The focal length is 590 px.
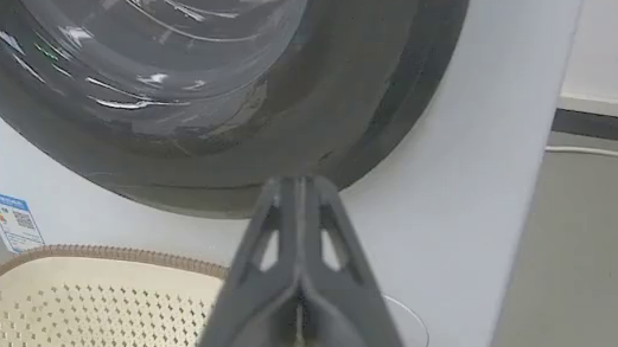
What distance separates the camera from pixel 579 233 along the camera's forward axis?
2.645 ft

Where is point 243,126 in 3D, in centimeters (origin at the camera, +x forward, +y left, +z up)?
(42.8, 5.0, 3.5)

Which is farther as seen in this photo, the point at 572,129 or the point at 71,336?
the point at 572,129

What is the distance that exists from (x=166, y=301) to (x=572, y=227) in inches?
21.81

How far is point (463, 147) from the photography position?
1.378 feet

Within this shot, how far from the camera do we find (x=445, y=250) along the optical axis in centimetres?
48.8

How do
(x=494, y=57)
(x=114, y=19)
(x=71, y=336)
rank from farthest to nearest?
(x=71, y=336)
(x=114, y=19)
(x=494, y=57)

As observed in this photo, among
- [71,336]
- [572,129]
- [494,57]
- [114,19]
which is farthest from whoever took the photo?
[572,129]

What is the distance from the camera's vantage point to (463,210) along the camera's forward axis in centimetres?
45.4

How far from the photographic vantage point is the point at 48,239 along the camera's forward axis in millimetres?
699

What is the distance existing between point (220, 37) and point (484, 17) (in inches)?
7.98

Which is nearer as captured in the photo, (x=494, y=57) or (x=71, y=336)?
(x=494, y=57)

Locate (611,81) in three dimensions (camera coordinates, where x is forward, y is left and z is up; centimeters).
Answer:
(90.8, -46.3, 14.3)

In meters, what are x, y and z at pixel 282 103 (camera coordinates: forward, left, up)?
(0.404, 0.020, 0.049)

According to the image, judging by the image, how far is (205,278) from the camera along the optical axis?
1.890ft

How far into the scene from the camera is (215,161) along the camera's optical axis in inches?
17.81

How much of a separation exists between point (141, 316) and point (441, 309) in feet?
1.04

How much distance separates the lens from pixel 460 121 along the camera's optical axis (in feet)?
1.34

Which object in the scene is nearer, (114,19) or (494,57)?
(494,57)

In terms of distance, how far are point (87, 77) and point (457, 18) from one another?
1.060 ft

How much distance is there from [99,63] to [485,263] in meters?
0.37

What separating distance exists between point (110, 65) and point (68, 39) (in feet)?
0.15

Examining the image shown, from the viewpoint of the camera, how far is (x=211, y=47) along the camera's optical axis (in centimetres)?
46.2
